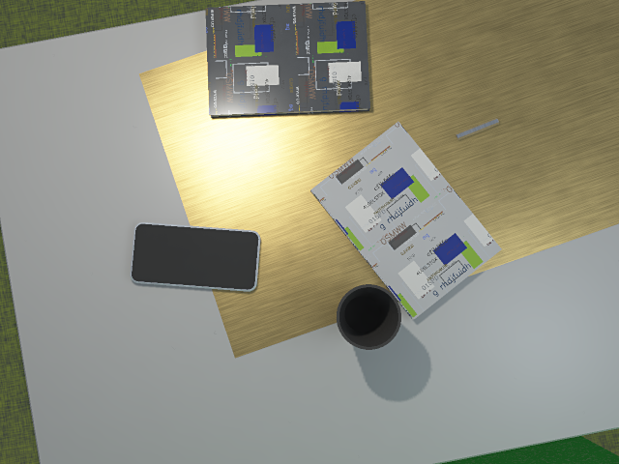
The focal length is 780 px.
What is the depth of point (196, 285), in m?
0.888
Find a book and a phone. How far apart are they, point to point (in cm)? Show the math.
Book: at (405, 220), depth ≈ 88.9 cm
Phone: at (195, 256), depth ≈ 89.0 cm
Offset across the image ≈ 24.4 cm
Depth offset = 89.0 - 88.9 = 0.1 cm
Straight-line distance = √(offset across the image² + depth offset²) = √(24.4² + 0.1²) = 24.4 cm
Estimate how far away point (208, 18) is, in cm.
90.5
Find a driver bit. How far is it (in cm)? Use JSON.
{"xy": [477, 129], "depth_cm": 90.3}
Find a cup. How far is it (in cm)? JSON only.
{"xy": [368, 316], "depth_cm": 89.0}
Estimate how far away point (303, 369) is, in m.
0.890
